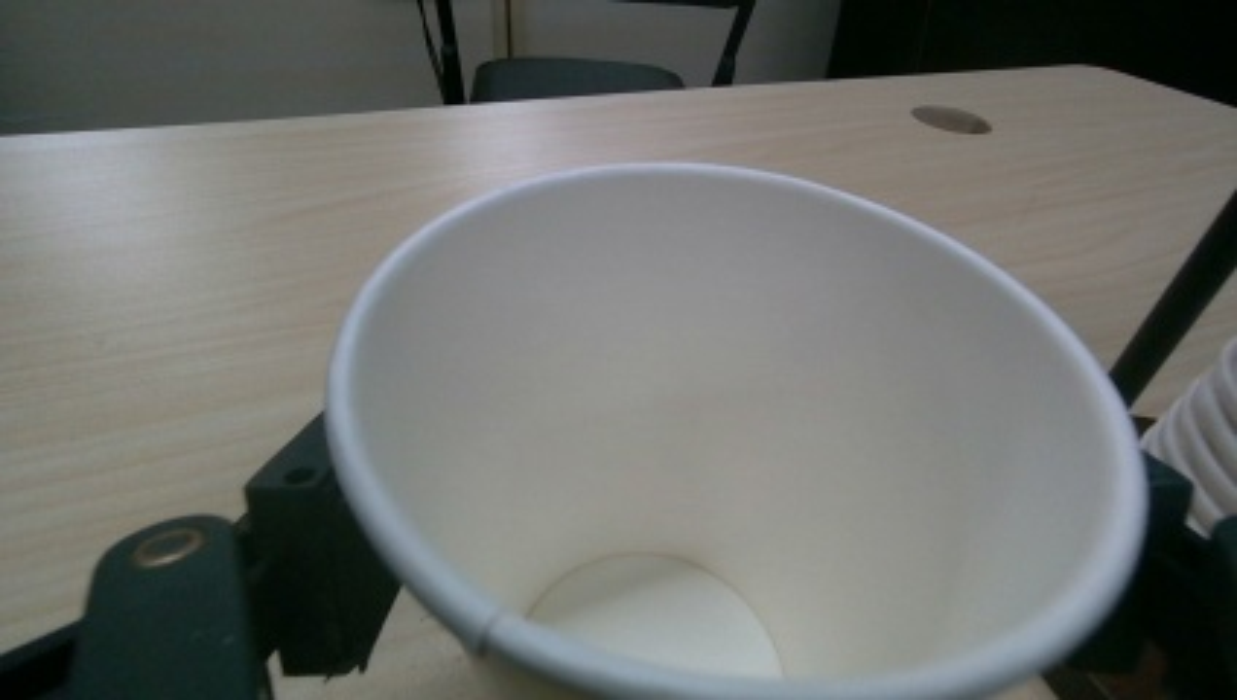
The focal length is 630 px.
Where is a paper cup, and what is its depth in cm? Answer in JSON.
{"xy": [730, 438], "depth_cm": 11.2}
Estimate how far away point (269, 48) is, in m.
1.149
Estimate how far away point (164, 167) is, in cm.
27.5
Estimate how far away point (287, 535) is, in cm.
6.3
